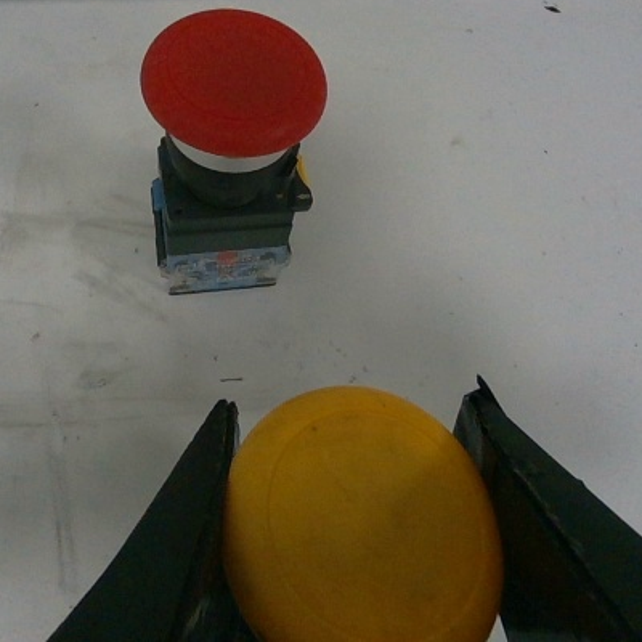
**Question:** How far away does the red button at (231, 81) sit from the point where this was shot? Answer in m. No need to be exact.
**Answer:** 0.13m from the camera.

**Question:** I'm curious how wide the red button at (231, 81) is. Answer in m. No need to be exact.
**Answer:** Maybe 0.04m.

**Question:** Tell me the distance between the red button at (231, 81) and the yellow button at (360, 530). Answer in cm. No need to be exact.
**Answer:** About 9cm, straight-line.

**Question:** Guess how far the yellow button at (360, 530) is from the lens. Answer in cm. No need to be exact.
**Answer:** Approximately 8cm.

